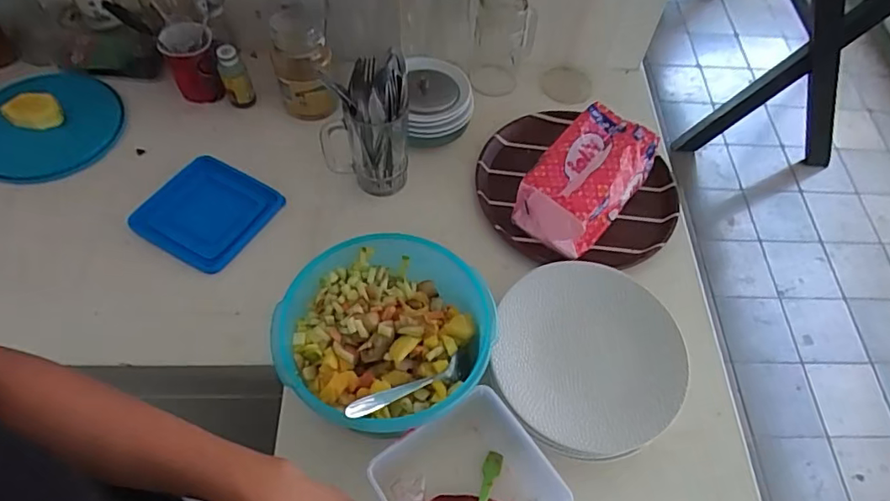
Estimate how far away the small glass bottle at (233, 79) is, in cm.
74.6
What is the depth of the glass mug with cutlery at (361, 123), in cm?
66.6
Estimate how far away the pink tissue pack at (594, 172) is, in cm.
70.4
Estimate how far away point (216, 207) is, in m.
0.667
